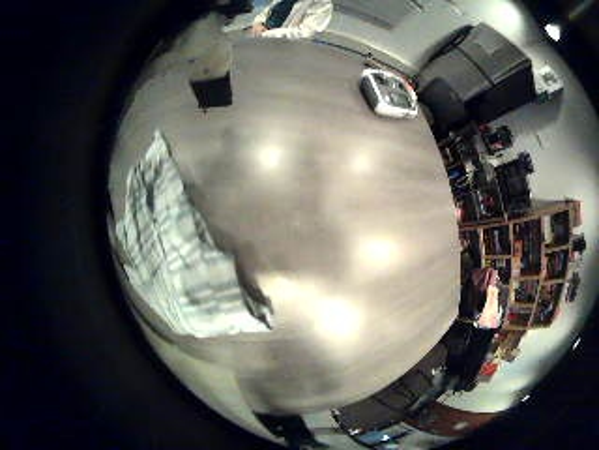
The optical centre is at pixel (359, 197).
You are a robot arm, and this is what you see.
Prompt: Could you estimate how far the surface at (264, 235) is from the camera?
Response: Around 17.2 centimetres

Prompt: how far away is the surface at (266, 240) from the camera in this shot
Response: Around 17.1 centimetres

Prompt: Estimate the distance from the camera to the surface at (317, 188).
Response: Around 22.4 centimetres

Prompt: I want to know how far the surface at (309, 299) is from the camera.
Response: Around 17.6 centimetres

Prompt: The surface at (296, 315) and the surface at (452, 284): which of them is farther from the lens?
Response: The surface at (452, 284)

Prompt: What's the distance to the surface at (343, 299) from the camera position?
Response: Around 19.7 centimetres

